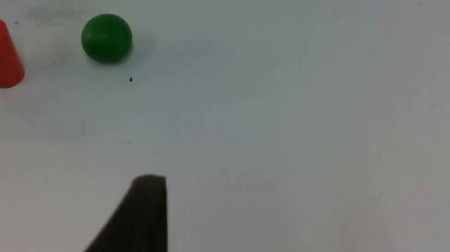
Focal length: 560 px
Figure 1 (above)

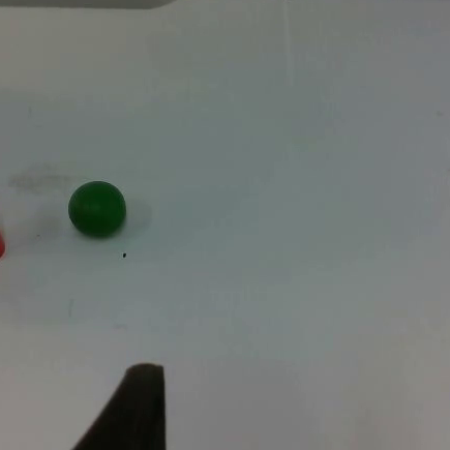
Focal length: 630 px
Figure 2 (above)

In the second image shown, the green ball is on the left.
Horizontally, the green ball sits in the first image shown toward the left.
